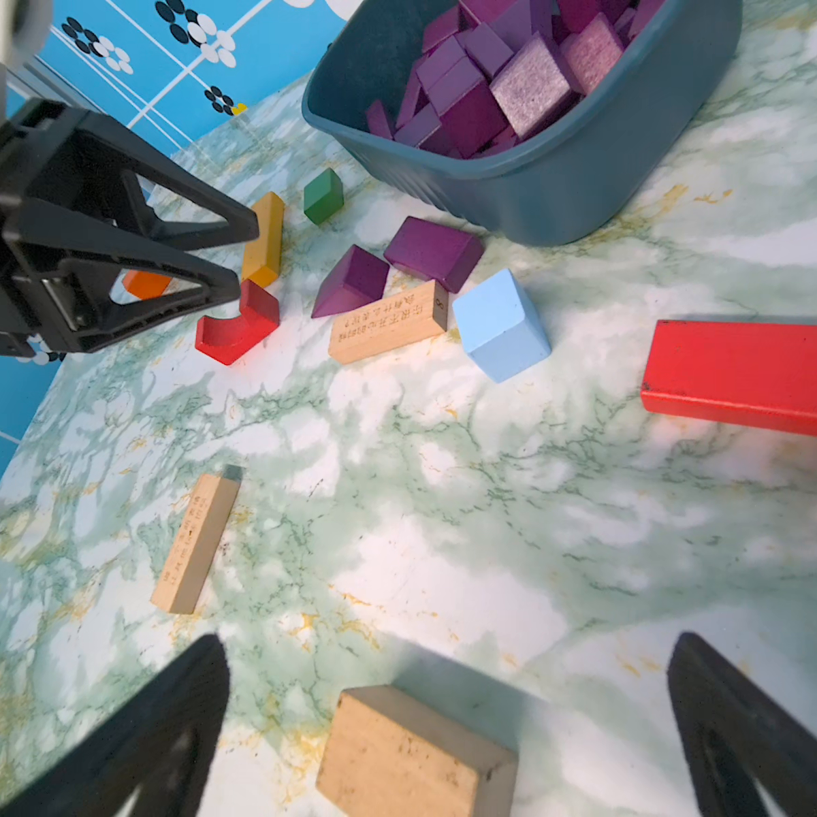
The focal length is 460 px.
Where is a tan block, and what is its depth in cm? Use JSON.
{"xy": [414, 757], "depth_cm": 14.0}
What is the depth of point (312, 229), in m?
0.36
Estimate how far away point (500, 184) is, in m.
0.18
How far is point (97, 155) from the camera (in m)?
0.22
